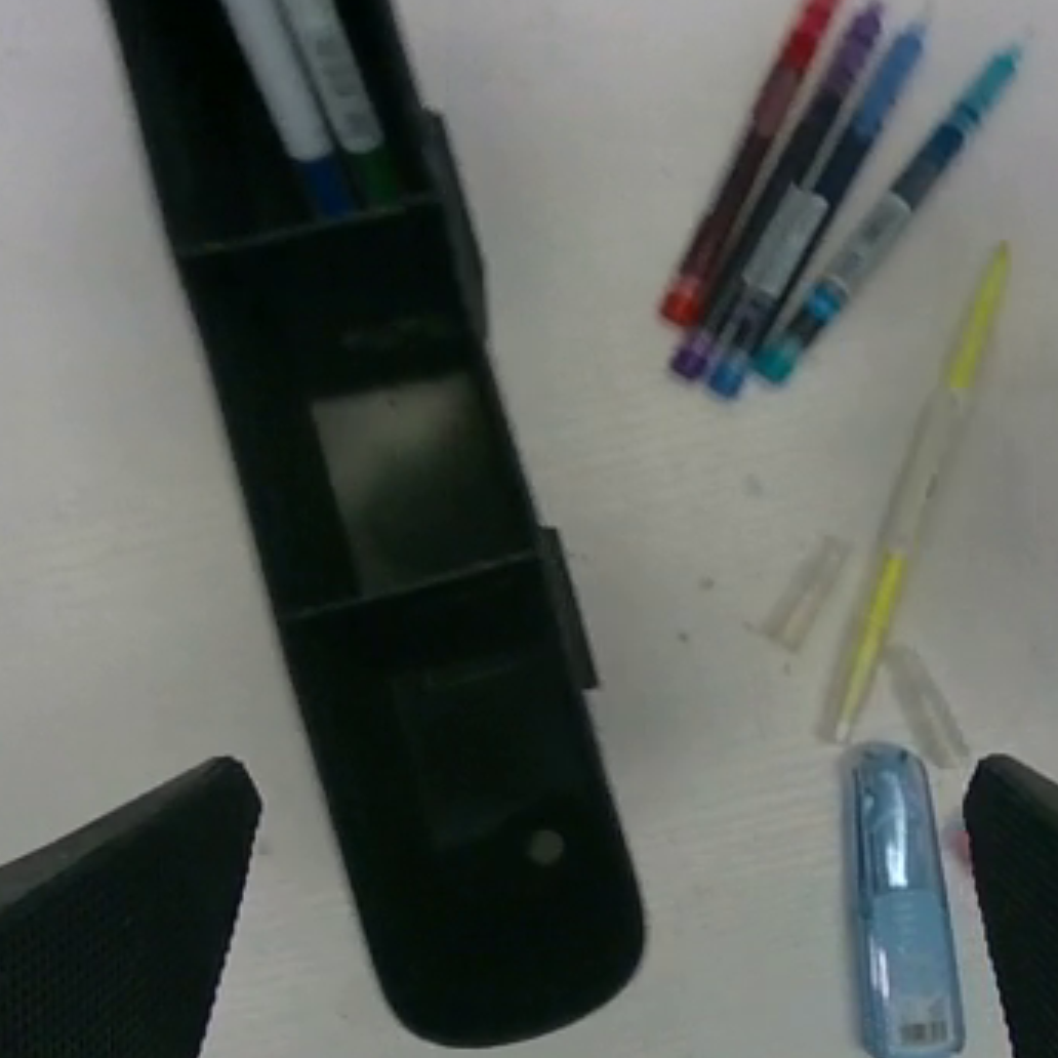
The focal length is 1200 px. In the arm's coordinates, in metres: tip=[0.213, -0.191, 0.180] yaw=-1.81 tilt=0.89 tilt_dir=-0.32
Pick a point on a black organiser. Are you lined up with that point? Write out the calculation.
Black organiser: pixel (306, 342)
Spot straight below the gripper: (558, 764)
Gap right in the image ~ -0.064 m
Gap up in the image ~ 0.105 m
Image right, in the arm's axes = (cos(yaw), sin(yaw)) = (cos(-1.81), sin(-1.81)) = (-0.237, -0.972)
Image up, in the arm's axes = (-sin(yaw), cos(yaw)) = (0.972, -0.237)
Move = gap right * image right + gap up * image up = -0.064 * (-0.237, -0.972) + 0.105 * (0.972, -0.237) = (0.117, 0.037) m
Target = tip + move = (0.213, -0.191) + (0.117, 0.037) = (0.330, -0.154) m
Distance to move = sqrt(0.117**2 + 0.037**2) = 0.123 m
Lined up (within 0.02 m)? 0.123 >= 0.02, so no
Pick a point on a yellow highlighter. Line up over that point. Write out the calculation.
Yellow highlighter: pixel (933, 447)
Spot straight below the gripper: (558, 764)
Gap right in the image ~ 0.100 m
Gap up in the image ~ 0.086 m
Image right, in the arm's axes = (cos(yaw), sin(yaw)) = (cos(-1.81), sin(-1.81)) = (-0.237, -0.972)
Image up, in the arm's axes = (-sin(yaw), cos(yaw)) = (0.972, -0.237)
Move = gap right * image right + gap up * image up = 0.100 * (-0.237, -0.972) + 0.086 * (0.972, -0.237) = (0.060, -0.118) m
Target = tip + move = (0.213, -0.191) + (0.060, -0.118) = (0.273, -0.309) m
Distance to move = sqrt(0.060**2 + (-0.118)**2) = 0.132 m
Already lined up (within 0.02 m)? 0.132 >= 0.02, so no
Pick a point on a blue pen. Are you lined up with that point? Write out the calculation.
Blue pen: pixel (884, 219)
Spot straight below the gripper: (558, 764)
Gap right in the image ~ 0.086 m
Gap up in the image ~ 0.146 m
Image right, in the arm's axes = (cos(yaw), sin(yaw)) = (cos(-1.81), sin(-1.81)) = (-0.237, -0.972)
Image up, in the arm's axes = (-sin(yaw), cos(yaw)) = (0.972, -0.237)
Move = gap right * image right + gap up * image up = 0.086 * (-0.237, -0.972) + 0.146 * (0.972, -0.237) = (0.122, -0.118) m
Target = tip + move = (0.213, -0.191) + (0.122, -0.118) = (0.335, -0.309) m
Distance to move = sqrt(0.122**2 + (-0.118)**2) = 0.170 m
Lined up (within 0.02 m)? 0.170 >= 0.02, so no
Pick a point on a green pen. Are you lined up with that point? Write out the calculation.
Green pen: pixel (312, 10)
Spot straight below the gripper: (558, 764)
Gap right in the image ~ -0.053 m
Gap up in the image ~ 0.155 m
Image right, in the arm's axes = (cos(yaw), sin(yaw)) = (cos(-1.81), sin(-1.81)) = (-0.237, -0.972)
Image up, in the arm's axes = (-sin(yaw), cos(yaw)) = (0.972, -0.237)
Move = gap right * image right + gap up * image up = -0.053 * (-0.237, -0.972) + 0.155 * (0.972, -0.237) = (0.163, 0.015) m
Target = tip + move = (0.213, -0.191) + (0.163, 0.015) = (0.376, -0.176) m
Distance to move = sqrt(0.163**2 + 0.015**2) = 0.164 m
Lined up (within 0.02 m)? 0.164 >= 0.02, so no
